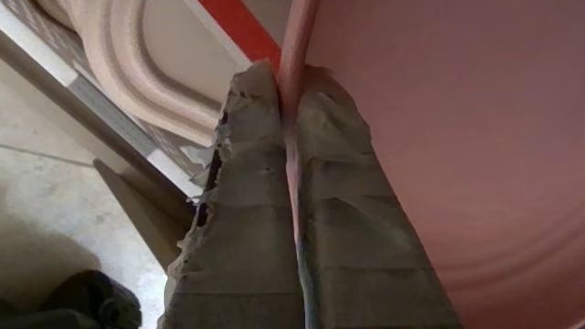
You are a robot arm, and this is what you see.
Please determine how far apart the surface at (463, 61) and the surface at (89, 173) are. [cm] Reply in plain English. ~57.1 centimetres
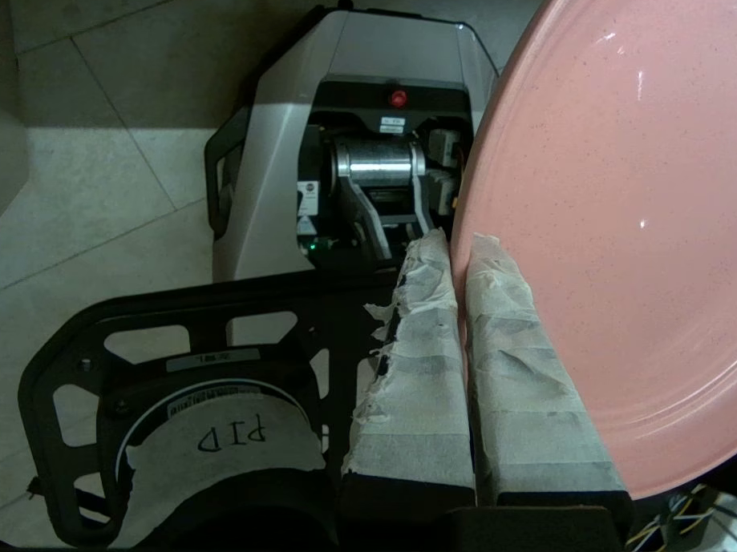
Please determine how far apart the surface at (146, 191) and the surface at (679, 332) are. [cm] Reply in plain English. ~98.0 centimetres
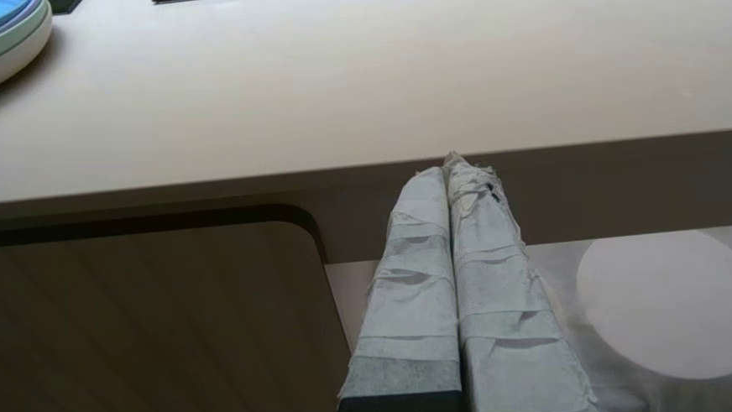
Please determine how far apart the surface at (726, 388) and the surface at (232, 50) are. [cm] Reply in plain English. ~64.5 centimetres
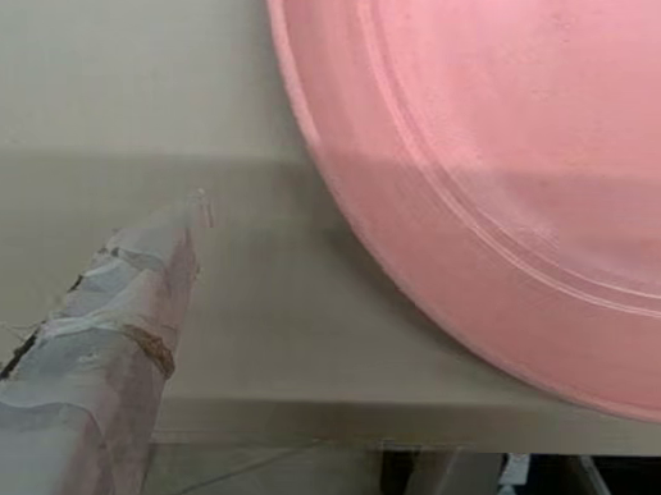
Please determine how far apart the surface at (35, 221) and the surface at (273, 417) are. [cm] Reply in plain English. ~6.9 centimetres
